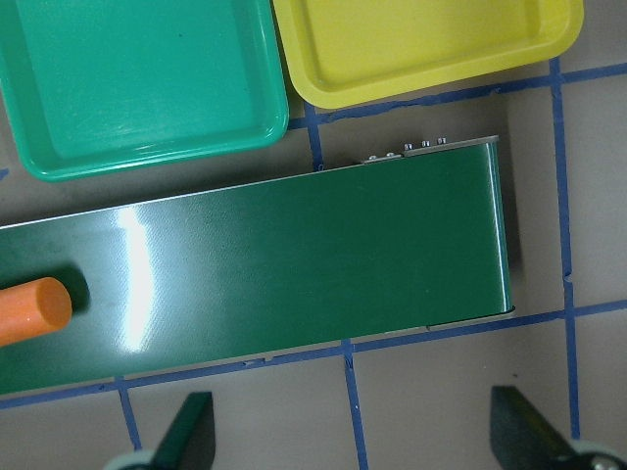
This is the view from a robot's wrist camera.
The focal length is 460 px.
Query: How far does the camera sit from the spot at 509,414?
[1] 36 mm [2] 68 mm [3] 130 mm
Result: 3
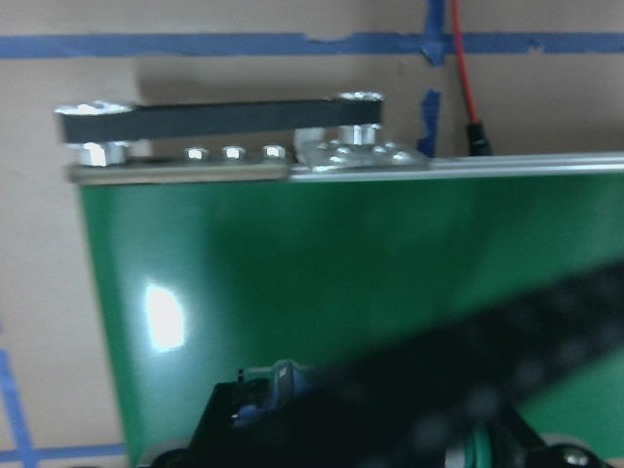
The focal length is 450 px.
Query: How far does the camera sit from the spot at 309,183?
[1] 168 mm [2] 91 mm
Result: 1
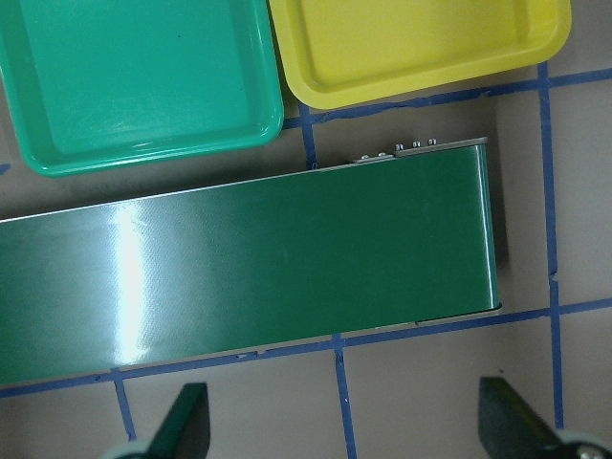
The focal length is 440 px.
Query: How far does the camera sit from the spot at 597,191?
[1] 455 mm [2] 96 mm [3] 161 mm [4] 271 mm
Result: 1
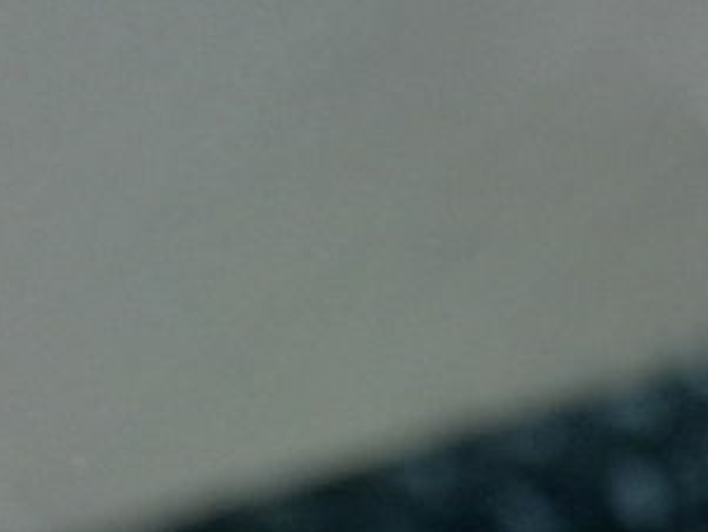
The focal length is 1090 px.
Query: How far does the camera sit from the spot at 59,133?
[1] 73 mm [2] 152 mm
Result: 2
